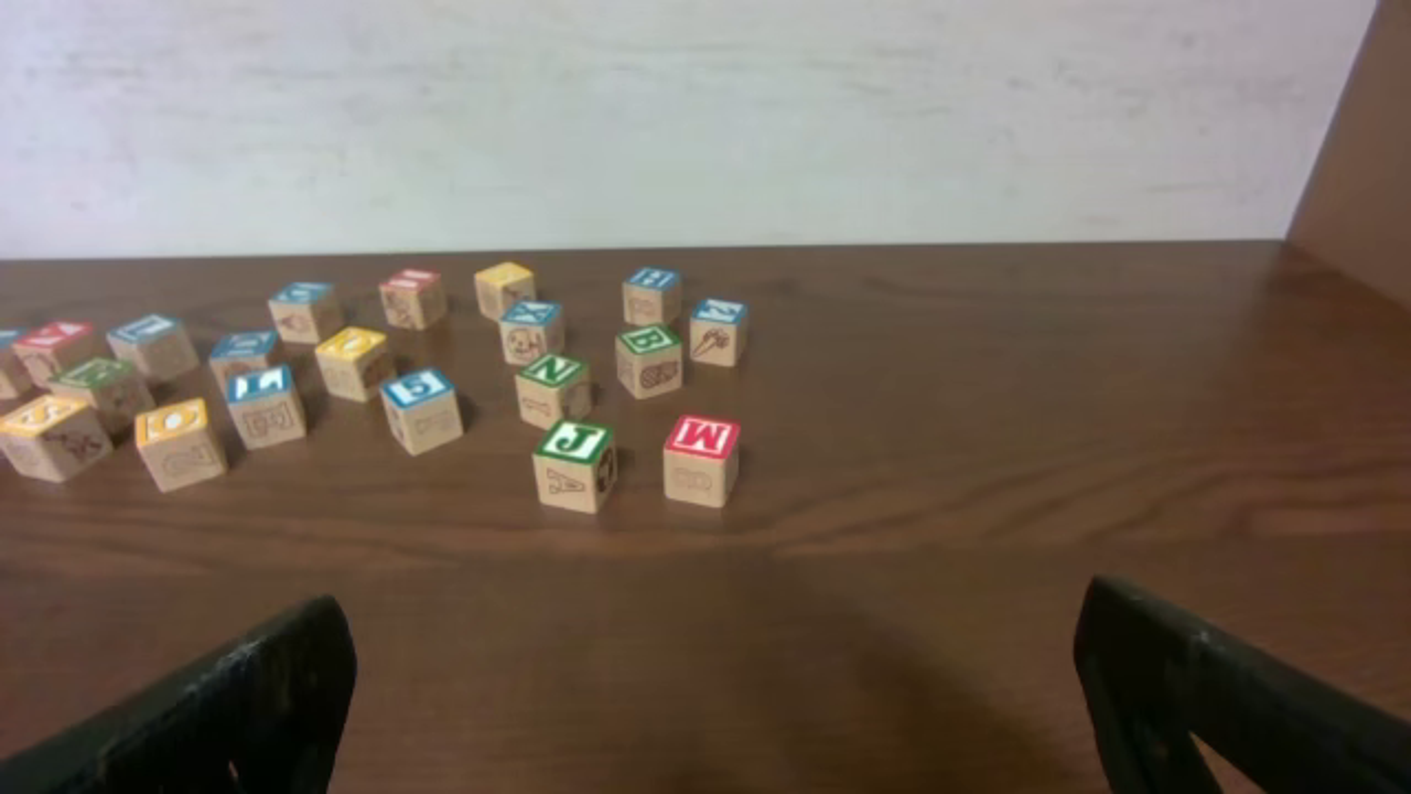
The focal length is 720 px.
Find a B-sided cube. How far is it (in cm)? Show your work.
Pixel: (576, 455)
Endpoints: (575, 422), (575, 508)
Span in the image = 508 - 422 = 86 px
Actual span ~ 4.1 cm
Distance = focal length * actual span / span in the image = 720 * 4.1 / 86 = 34.3 cm
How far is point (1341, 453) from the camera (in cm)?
37.9
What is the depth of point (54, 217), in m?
0.568
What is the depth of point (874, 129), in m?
0.574
